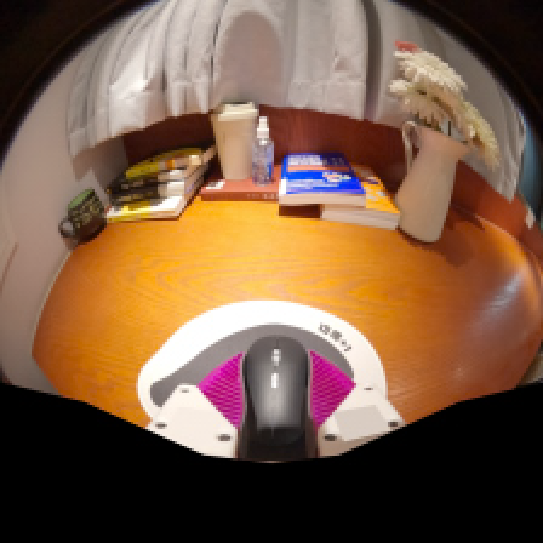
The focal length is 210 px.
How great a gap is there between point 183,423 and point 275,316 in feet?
0.581

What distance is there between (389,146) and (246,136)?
0.357 metres

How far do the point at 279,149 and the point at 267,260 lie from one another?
323mm

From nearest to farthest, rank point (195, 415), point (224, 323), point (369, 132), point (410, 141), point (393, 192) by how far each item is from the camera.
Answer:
1. point (195, 415)
2. point (224, 323)
3. point (410, 141)
4. point (369, 132)
5. point (393, 192)

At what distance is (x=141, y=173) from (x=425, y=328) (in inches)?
23.19

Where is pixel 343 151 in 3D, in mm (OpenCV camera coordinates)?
(174, -293, 440)

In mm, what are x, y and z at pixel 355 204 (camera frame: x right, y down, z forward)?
(138, -110, 322)

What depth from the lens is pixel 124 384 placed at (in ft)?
0.565

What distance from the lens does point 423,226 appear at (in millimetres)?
310

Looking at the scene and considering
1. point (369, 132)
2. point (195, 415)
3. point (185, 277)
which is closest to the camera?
point (195, 415)

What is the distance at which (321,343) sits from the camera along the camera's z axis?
21.5 cm

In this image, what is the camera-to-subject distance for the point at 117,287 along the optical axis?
26.3 cm

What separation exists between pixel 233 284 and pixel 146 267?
0.148 metres

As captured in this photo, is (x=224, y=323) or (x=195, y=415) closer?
(x=195, y=415)

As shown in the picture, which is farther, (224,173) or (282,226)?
(224,173)

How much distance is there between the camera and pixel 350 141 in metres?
0.417

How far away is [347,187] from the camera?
1.060ft

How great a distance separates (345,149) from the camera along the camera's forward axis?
43.4 centimetres

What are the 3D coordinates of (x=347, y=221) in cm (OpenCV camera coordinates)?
(13.4, -8.7, 35.3)

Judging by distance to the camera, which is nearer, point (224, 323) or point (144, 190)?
point (224, 323)

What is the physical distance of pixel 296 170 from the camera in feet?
1.256

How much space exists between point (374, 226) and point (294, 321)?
0.794 feet

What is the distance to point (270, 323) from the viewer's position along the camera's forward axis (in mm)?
231
